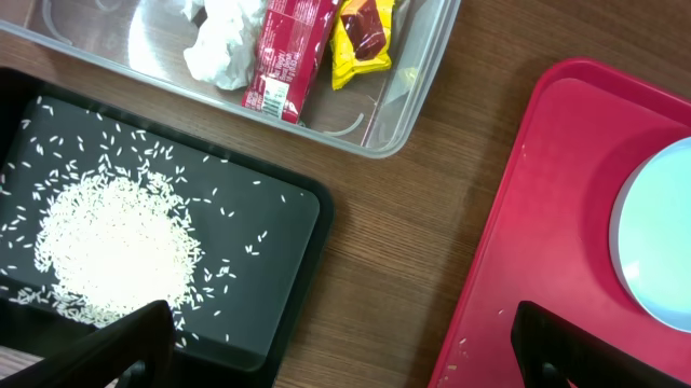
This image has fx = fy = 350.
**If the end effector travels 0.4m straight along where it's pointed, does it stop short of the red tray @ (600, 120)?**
no

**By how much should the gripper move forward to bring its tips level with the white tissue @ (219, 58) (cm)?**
18.5cm

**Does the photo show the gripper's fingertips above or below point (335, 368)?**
above

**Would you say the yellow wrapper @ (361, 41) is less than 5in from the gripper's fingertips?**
no

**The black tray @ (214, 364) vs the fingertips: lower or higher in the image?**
lower

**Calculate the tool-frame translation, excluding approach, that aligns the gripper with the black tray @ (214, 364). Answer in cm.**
11.1cm to the left, then 18.5cm down

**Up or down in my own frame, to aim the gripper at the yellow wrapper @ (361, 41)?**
up

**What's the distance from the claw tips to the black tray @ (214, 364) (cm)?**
25.1cm

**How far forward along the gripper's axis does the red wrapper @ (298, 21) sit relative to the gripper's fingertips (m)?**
0.207m

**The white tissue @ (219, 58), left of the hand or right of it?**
left

